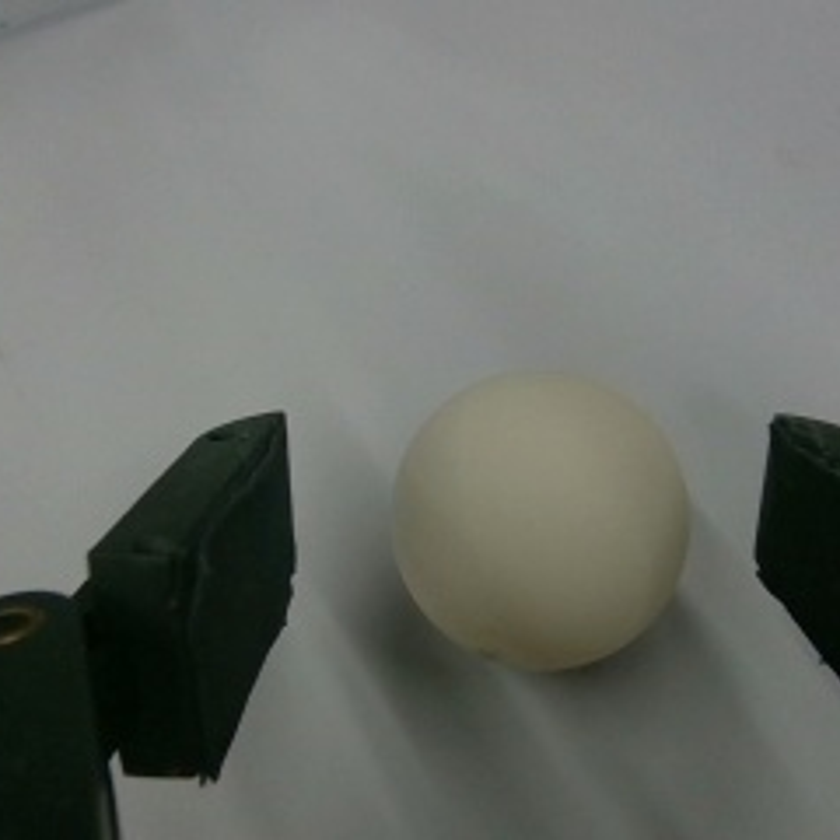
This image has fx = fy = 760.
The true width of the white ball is 4 centimetres.
